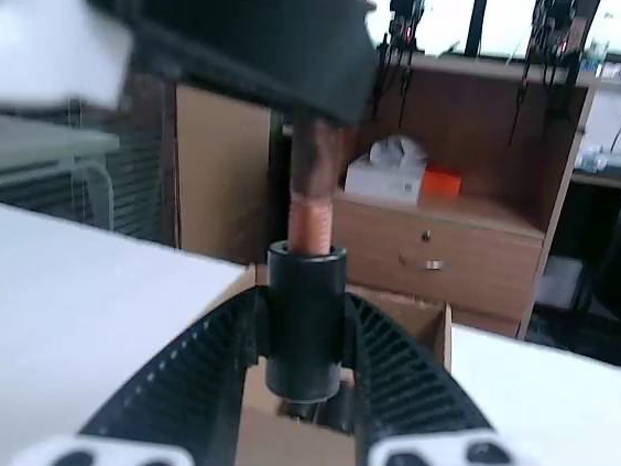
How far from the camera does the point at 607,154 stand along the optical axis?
126.8 centimetres

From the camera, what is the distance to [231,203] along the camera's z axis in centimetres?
108.9

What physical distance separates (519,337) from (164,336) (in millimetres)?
785

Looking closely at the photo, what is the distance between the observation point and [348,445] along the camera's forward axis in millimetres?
223

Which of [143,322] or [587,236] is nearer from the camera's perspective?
[143,322]

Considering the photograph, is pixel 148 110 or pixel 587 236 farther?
pixel 587 236

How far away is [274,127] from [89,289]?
2.833 feet

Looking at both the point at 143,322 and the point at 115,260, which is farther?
the point at 115,260

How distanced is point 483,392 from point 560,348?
1154 mm

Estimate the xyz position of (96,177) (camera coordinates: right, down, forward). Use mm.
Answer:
(-386, -99, 896)

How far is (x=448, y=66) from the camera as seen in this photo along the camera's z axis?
36.26 inches

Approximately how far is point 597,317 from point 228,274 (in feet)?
4.156

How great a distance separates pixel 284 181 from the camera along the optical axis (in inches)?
52.11

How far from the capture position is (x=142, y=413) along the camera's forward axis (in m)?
0.085

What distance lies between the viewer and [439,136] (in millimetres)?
1122

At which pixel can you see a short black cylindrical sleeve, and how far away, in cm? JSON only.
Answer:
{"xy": [305, 318], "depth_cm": 11.9}

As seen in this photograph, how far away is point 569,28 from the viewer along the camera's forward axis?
85.2cm

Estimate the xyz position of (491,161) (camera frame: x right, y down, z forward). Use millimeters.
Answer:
(398, -158, 1098)
